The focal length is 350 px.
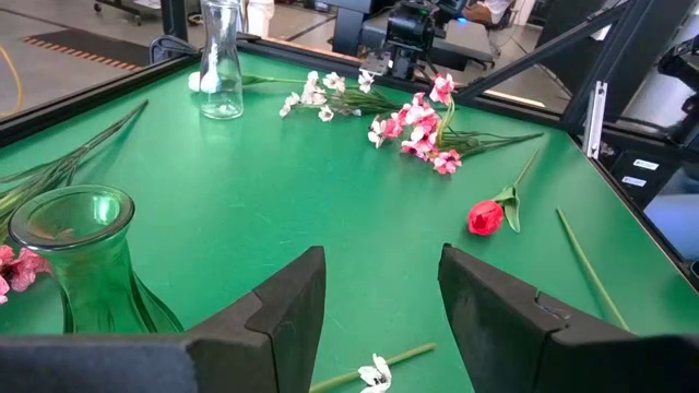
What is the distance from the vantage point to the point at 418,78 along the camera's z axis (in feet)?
2.468

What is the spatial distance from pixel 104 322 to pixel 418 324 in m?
0.202

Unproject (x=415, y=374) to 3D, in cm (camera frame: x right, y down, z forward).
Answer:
(4.2, 11.7, 23.5)

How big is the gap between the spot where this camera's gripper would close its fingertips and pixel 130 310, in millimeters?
115

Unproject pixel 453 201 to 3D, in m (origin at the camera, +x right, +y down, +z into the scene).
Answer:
(0.118, 0.002, 0.414)

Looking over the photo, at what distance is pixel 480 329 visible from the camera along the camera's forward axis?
3.15 inches

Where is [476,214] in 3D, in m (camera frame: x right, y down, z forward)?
(0.125, 0.015, 0.356)

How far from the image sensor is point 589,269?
351 mm

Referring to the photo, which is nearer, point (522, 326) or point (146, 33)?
point (522, 326)

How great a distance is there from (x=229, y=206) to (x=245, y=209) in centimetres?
1.5

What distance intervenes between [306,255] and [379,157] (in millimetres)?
381

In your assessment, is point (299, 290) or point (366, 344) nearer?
point (299, 290)

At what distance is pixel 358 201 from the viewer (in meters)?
0.382

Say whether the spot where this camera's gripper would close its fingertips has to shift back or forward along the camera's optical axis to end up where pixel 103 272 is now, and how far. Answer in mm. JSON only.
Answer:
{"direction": "forward", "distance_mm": 20}

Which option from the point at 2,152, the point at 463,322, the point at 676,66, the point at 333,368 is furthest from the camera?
the point at 676,66

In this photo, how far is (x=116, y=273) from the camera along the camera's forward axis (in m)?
0.135

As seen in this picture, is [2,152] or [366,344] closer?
[366,344]

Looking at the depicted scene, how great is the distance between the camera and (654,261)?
38.7cm

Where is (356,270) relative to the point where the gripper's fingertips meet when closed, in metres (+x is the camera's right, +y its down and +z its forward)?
(-0.007, 0.041, 0.192)

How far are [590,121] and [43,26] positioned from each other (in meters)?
3.992

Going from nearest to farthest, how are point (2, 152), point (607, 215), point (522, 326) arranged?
point (522, 326), point (2, 152), point (607, 215)

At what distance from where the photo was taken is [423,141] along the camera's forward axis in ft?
1.528

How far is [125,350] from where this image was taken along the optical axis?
0.034 metres

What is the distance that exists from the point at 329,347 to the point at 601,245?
0.337 m

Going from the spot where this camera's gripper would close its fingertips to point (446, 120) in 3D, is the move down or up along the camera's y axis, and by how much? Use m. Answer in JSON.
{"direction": "up", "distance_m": 0.120}

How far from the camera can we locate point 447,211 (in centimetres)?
39.5

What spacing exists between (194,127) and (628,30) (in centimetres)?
72.9
